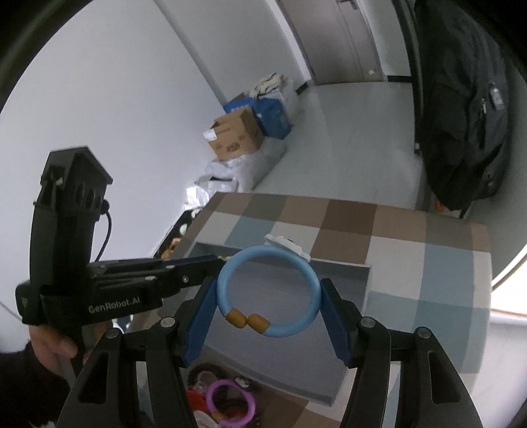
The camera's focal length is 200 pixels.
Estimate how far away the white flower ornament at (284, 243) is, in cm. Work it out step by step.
Actual size: about 3.1 cm
Endpoints: (266, 235), (310, 256)
Apparent size = sqrt((310 - 266)^2 + (256 - 235)^2) = 49 px
Distance = focal length * actual size / apparent size = 200 * 3.1 / 49 = 12.7 cm
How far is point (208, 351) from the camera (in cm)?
19.1
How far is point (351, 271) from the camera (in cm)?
13.8
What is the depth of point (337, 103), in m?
1.409
